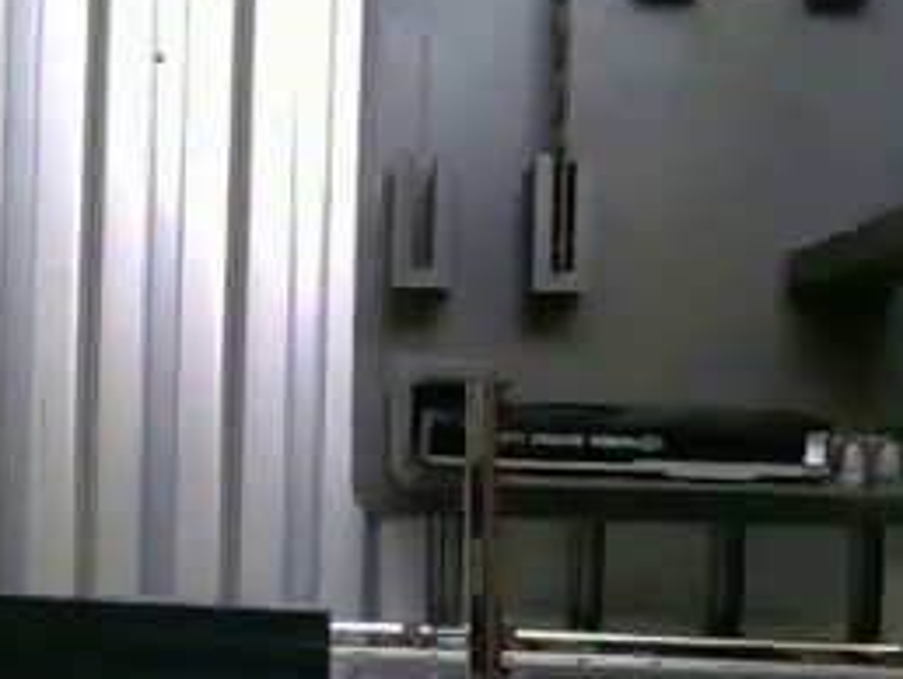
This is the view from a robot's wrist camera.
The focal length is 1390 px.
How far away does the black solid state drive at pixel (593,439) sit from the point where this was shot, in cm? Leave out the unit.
30.1

